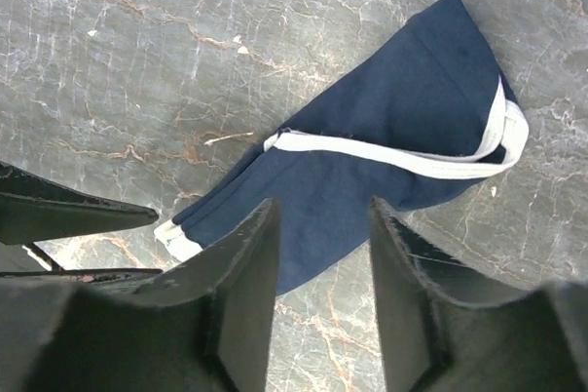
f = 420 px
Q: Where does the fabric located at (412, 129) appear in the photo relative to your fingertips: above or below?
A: Above.
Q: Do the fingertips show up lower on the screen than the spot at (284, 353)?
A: No.
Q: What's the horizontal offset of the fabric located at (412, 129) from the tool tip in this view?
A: Right 4.5 centimeters.
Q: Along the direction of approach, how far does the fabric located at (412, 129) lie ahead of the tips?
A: 7.1 centimeters.
